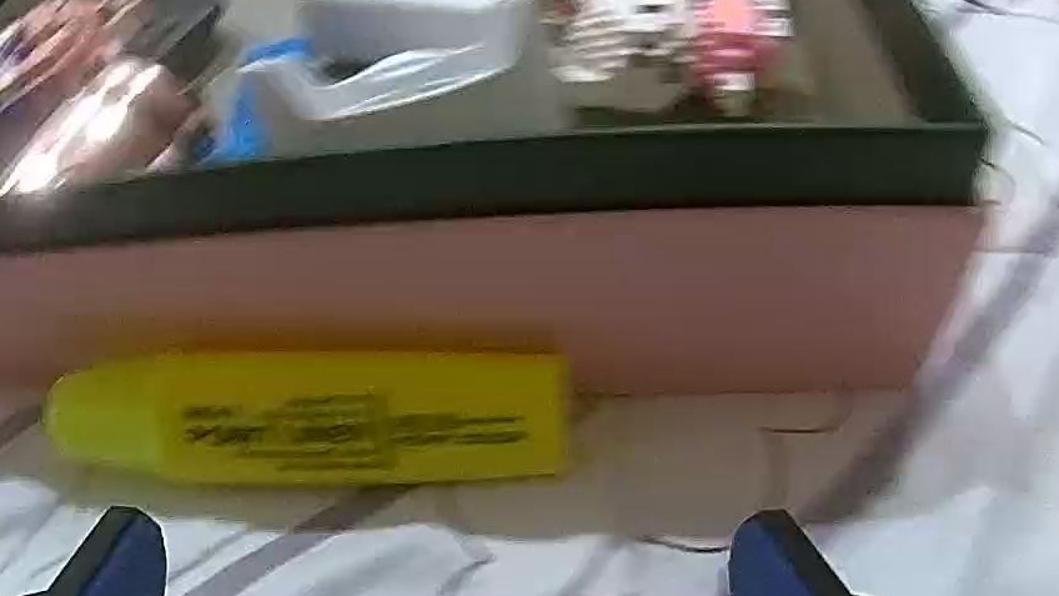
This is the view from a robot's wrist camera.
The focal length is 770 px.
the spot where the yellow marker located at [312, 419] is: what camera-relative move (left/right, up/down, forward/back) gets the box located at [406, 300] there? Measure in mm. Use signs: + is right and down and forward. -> (-16, +19, +10)
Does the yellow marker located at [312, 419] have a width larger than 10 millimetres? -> Yes.
